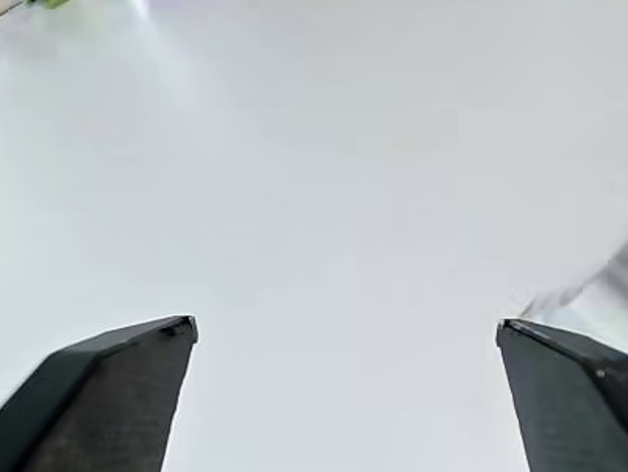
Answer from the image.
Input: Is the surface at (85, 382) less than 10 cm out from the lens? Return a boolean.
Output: True
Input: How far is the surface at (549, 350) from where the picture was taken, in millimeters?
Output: Approx. 72 mm
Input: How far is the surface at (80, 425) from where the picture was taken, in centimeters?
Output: Approx. 6.2 cm
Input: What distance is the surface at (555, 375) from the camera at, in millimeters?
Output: Approx. 70 mm
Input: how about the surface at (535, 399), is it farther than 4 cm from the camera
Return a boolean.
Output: True
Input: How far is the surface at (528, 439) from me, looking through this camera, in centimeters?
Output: Approx. 7.9 cm
